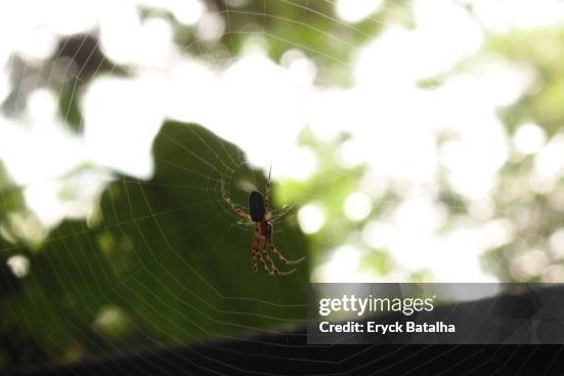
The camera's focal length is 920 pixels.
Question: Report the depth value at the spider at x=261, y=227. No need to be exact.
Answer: 21 centimetres.

